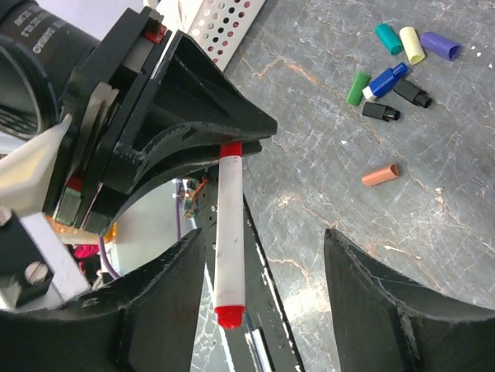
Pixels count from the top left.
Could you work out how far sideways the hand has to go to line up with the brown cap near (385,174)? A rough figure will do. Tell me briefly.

Maybe 10 centimetres to the right.

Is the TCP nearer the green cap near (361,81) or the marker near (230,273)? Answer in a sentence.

My pick is the marker.

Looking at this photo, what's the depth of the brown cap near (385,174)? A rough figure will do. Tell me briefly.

Estimated at 30 centimetres.

